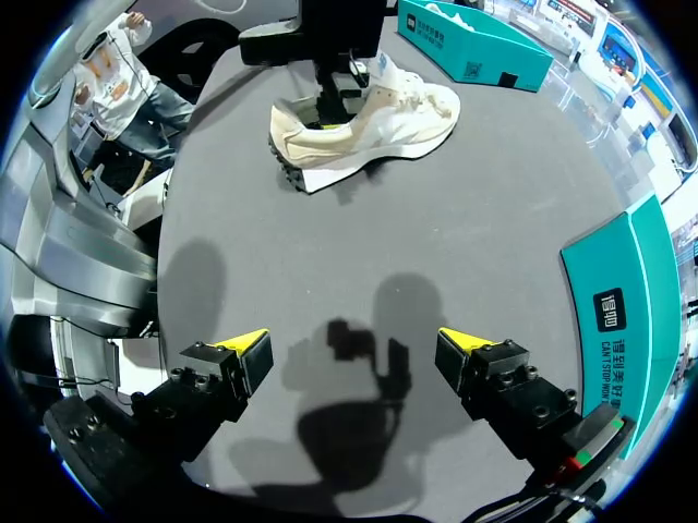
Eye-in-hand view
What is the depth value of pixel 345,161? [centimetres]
Approximately 27.4cm.
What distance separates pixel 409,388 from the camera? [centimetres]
Approximately 21.3cm.
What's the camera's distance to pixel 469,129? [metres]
Approximately 0.320m.
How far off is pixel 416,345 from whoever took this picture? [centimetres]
Approximately 22.8cm.
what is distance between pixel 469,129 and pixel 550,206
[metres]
Approximately 0.188m.
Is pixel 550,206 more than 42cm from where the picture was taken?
No.
